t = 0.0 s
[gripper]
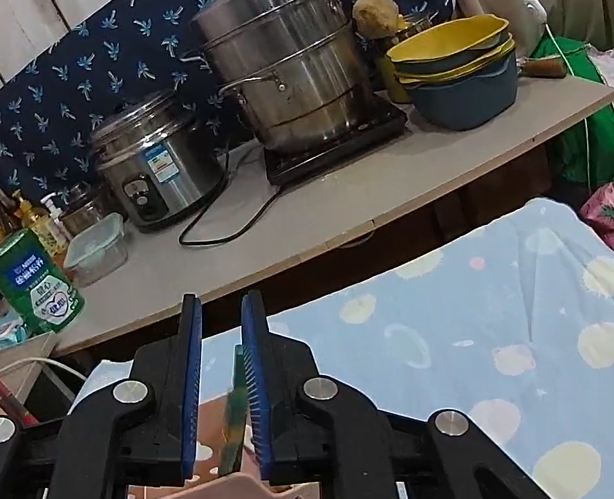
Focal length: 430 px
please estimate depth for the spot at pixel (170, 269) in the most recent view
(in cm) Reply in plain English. Along the camera's viewing axis, the spot at pixel (170, 269) in the most recent view is 73 centimeters out.
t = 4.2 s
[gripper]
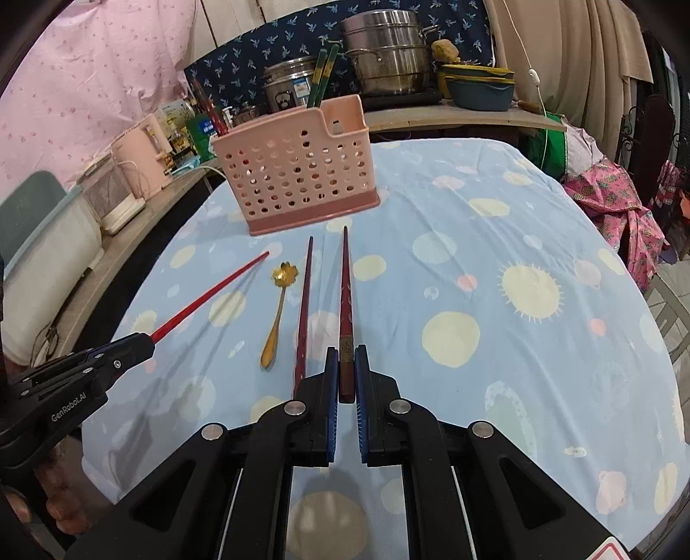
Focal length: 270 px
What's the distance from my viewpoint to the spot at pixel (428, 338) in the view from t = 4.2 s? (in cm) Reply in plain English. Looking through the camera, the spot at pixel (428, 338) in the view from t = 4.2 s is about 20 centimeters away.
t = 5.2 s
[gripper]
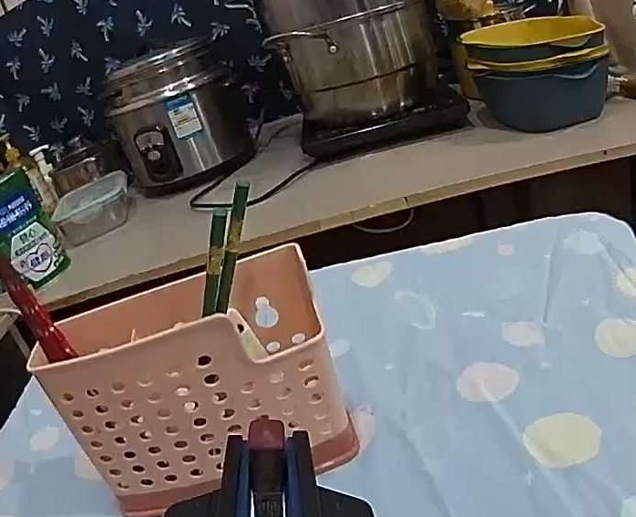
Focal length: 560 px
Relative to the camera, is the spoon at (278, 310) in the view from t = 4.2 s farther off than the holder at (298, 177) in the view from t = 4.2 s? No.
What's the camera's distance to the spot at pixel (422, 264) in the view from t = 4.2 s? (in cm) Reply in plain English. The spot at pixel (422, 264) in the view from t = 4.2 s is at a depth of 25 centimeters.
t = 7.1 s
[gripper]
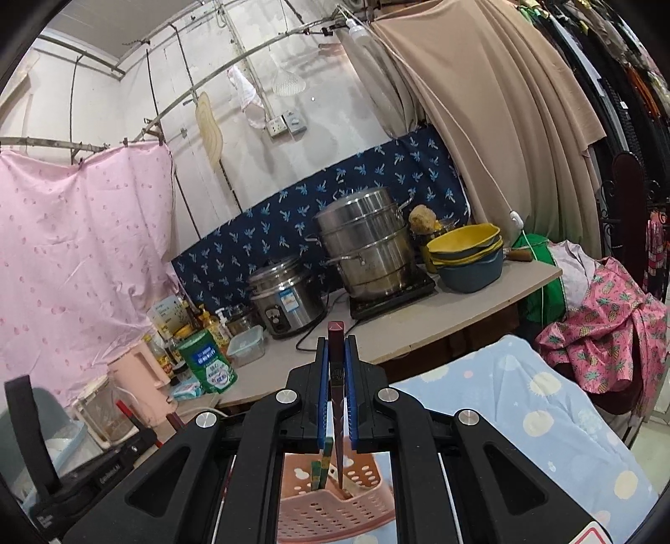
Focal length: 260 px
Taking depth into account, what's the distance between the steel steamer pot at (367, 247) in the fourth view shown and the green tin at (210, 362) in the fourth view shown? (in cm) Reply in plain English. The segment joining the steel steamer pot at (367, 247) in the fourth view shown and the green tin at (210, 362) in the fourth view shown has a length of 59 centimeters.
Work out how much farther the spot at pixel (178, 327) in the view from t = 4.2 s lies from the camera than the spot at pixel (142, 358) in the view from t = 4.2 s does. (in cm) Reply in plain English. Behind the spot at pixel (142, 358) in the view from t = 4.2 s, at a greater camera distance, sits the spot at pixel (178, 327) in the view from t = 4.2 s, by 12 centimeters.
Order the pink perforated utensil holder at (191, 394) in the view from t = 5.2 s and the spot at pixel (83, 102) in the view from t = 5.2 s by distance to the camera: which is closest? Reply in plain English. In the depth comparison of the pink perforated utensil holder at (191, 394) in the view from t = 5.2 s and the spot at pixel (83, 102) in the view from t = 5.2 s, the closer one is the pink perforated utensil holder at (191, 394) in the view from t = 5.2 s.
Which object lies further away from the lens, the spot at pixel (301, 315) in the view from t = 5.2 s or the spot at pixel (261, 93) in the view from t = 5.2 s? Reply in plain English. Of the pair the spot at pixel (301, 315) in the view from t = 5.2 s and the spot at pixel (261, 93) in the view from t = 5.2 s, the one farther out is the spot at pixel (261, 93) in the view from t = 5.2 s.
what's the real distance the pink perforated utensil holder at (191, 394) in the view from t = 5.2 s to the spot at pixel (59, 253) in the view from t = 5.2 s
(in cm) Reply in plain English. From the pink perforated utensil holder at (191, 394) in the view from t = 5.2 s to the spot at pixel (59, 253) in the view from t = 5.2 s it is 64 centimeters.
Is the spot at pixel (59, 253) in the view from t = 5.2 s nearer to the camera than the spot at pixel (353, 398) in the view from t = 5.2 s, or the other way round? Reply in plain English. Looking at the spot at pixel (353, 398) in the view from t = 5.2 s and the spot at pixel (59, 253) in the view from t = 5.2 s, the camera sits closer to the spot at pixel (353, 398) in the view from t = 5.2 s.
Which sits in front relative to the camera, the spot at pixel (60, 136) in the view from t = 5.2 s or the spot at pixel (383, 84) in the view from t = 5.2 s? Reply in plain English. Comparing how far the spot at pixel (60, 136) in the view from t = 5.2 s and the spot at pixel (383, 84) in the view from t = 5.2 s are from the camera, the nearer is the spot at pixel (383, 84) in the view from t = 5.2 s.
